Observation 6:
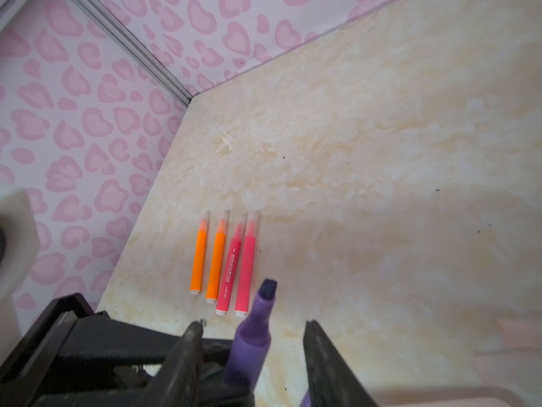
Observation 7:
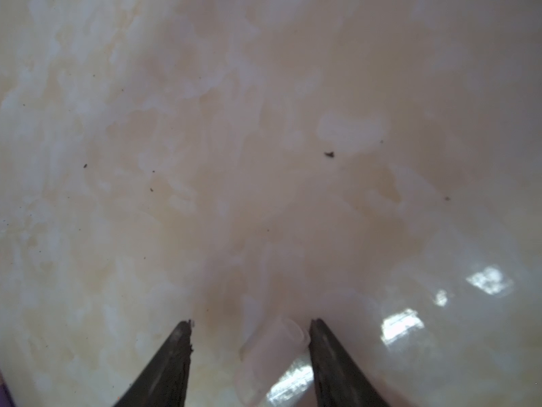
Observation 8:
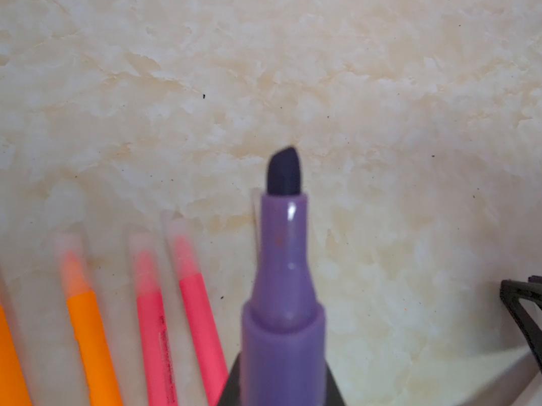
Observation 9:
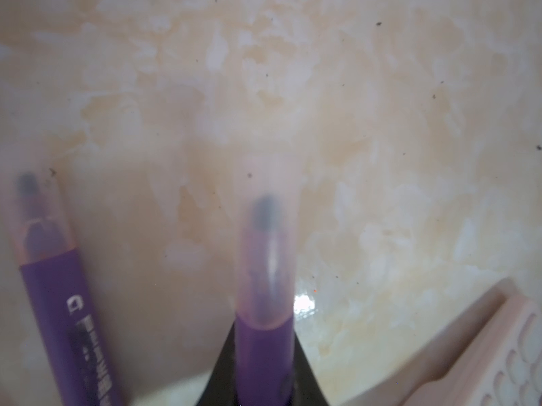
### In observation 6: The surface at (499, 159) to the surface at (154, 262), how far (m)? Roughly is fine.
0.52 metres

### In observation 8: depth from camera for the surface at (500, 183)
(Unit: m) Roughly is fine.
0.30 metres

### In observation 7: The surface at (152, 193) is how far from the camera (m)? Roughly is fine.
0.11 metres

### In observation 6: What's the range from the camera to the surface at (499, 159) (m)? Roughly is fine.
0.22 metres

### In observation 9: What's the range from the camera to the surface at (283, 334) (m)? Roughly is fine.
0.09 metres

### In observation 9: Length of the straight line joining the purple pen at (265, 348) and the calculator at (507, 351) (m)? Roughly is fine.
0.14 metres

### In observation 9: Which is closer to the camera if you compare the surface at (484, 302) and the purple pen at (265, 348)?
The purple pen at (265, 348)

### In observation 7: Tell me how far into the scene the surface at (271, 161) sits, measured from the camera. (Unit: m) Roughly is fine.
0.10 metres

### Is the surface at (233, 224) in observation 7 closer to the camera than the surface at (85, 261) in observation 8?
Yes

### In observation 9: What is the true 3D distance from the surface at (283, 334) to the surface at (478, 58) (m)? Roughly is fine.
0.17 metres

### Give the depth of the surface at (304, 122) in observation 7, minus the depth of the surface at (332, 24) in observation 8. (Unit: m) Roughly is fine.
-0.21 metres

